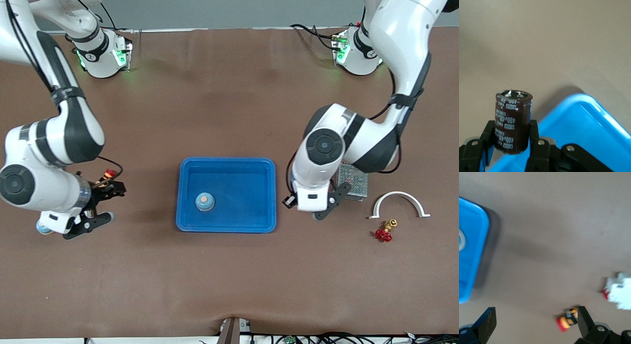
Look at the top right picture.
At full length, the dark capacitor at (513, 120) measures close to 5.2 centimeters.
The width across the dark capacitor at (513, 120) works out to 2.8 centimeters.
